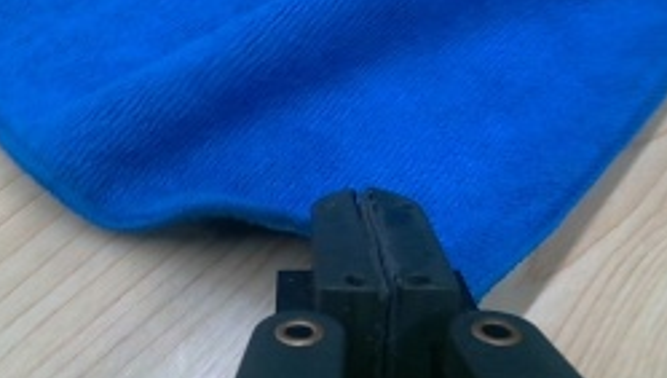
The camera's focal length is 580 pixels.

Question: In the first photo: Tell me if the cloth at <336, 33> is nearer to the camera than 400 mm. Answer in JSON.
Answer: {"answer": true}

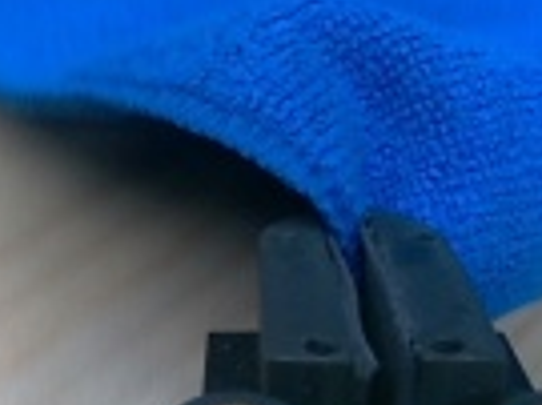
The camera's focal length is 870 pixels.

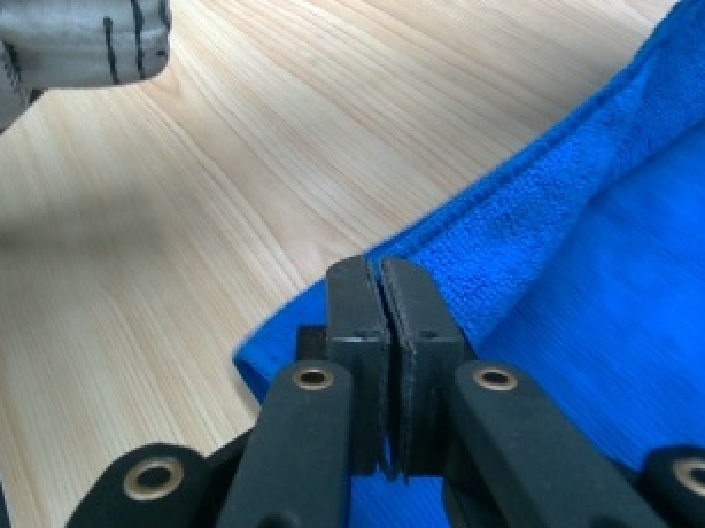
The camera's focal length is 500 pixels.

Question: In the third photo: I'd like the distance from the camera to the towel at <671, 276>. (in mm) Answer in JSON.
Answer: {"answer_mm": 173}

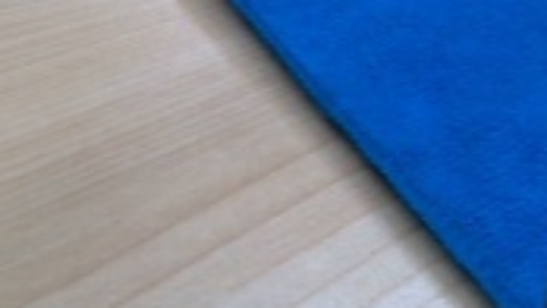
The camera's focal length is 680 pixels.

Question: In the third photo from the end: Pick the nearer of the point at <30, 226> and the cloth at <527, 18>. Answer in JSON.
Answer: {"answer": "point at <30, 226>"}

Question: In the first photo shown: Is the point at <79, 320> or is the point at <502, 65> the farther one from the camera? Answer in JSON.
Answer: {"answer": "point at <502, 65>"}

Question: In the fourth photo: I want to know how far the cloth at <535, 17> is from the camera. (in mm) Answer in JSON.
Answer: {"answer_mm": 202}

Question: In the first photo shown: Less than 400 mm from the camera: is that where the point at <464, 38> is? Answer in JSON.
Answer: {"answer": true}

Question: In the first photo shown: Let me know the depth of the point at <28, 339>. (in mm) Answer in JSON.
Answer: {"answer_mm": 145}

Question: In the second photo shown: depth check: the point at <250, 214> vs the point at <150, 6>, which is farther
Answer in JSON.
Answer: {"answer": "point at <150, 6>"}

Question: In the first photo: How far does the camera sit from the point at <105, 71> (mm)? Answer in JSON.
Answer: {"answer_mm": 187}

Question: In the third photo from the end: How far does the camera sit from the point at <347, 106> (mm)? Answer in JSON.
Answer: {"answer_mm": 142}

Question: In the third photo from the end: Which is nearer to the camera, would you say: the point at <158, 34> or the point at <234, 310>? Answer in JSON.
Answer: {"answer": "point at <234, 310>"}

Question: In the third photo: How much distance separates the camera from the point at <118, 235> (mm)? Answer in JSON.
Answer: {"answer_mm": 208}

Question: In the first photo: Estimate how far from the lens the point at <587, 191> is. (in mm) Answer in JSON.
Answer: {"answer_mm": 169}

